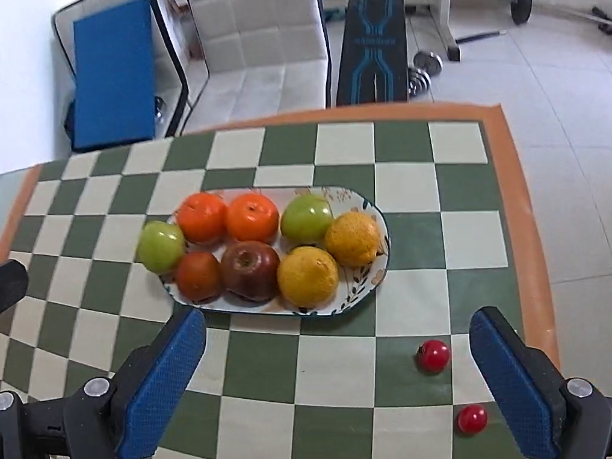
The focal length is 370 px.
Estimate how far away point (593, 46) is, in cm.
176.4
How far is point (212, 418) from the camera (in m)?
0.34
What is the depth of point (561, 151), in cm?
135.6
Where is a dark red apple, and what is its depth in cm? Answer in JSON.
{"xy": [250, 269], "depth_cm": 36.0}
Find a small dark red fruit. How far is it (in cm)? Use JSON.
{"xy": [197, 276], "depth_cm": 36.6}
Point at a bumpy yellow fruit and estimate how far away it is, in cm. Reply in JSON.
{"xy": [351, 239], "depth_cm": 36.8}
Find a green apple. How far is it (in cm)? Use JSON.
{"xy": [160, 244], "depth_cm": 37.4}
